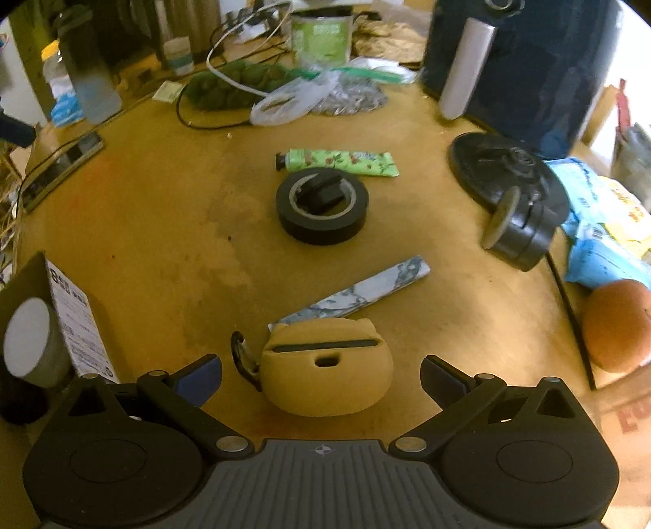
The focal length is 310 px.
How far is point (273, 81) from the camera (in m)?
0.325
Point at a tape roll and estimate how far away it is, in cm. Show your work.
Pixel: (310, 191)
Endpoints: (276, 206), (367, 206)
Size in the image = 367 - 276 = 91 px
Real size ~ 6.9 cm
Distance from the camera = focal length * real size / size in the image = 310 * 6.9 / 91 = 23.5 cm
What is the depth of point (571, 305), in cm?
19.7
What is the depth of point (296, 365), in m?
0.143
